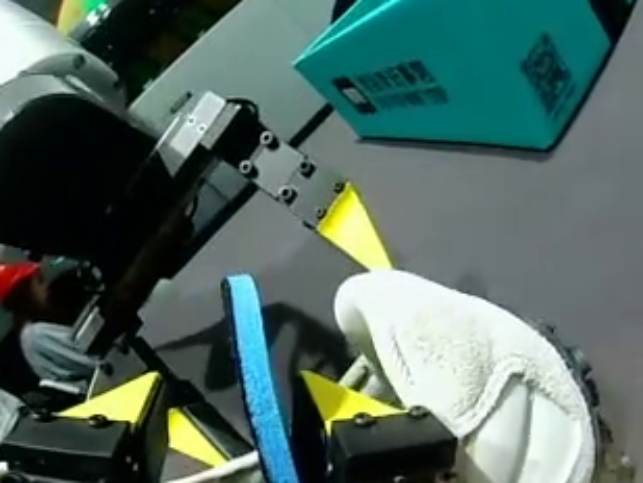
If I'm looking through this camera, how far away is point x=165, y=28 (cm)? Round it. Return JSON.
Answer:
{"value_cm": 223}
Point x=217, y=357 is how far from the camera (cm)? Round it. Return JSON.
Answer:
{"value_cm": 44}
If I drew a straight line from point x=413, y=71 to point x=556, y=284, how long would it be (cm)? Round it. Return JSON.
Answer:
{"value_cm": 21}
